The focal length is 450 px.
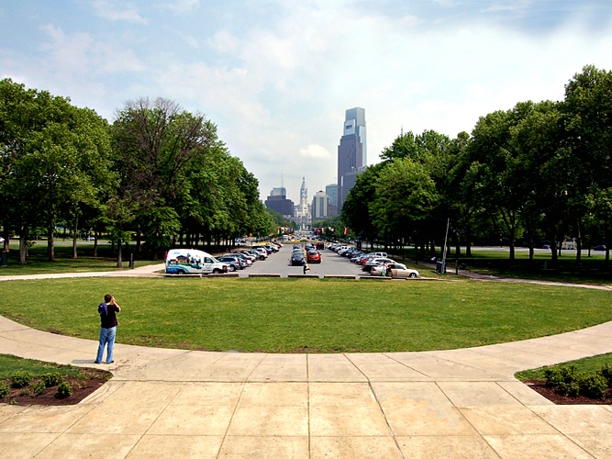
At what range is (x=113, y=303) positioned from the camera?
11.5 m

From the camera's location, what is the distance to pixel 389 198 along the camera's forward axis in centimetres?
5938

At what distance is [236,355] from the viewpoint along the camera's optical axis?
1205 centimetres

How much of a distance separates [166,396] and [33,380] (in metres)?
3.16

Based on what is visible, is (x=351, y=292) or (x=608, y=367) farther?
(x=351, y=292)

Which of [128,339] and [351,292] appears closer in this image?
[128,339]

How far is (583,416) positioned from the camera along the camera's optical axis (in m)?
8.19

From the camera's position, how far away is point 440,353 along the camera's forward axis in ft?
40.6

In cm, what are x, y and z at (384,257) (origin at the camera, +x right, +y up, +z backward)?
(897, -318, -5127)

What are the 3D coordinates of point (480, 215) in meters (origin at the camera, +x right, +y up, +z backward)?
(23.37, 1.90, -60.41)

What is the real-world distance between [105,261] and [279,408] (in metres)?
48.9

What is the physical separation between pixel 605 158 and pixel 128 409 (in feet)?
130

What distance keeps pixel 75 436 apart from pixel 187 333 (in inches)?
285

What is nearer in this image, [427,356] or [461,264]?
[427,356]

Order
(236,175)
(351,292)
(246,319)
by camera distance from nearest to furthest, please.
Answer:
(246,319)
(351,292)
(236,175)

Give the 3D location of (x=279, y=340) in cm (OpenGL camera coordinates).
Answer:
(-81, -336, -1372)

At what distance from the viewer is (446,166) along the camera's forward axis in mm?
57660

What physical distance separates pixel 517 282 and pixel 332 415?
100 ft

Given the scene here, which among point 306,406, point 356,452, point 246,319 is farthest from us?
point 246,319

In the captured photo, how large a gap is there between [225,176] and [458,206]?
96.2ft

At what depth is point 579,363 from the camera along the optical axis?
1137cm

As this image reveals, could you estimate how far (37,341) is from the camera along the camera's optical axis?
13.5 m

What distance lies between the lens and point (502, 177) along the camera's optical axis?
141 feet
